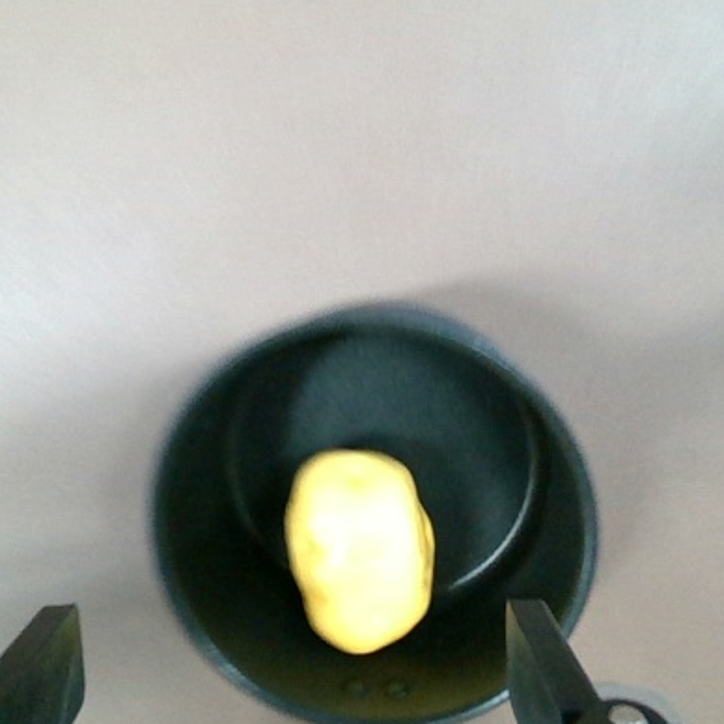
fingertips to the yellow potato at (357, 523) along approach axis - 13.1 centimetres
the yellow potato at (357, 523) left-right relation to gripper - right
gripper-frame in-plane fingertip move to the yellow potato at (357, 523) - 1.8 centimetres right, 2.7 centimetres down
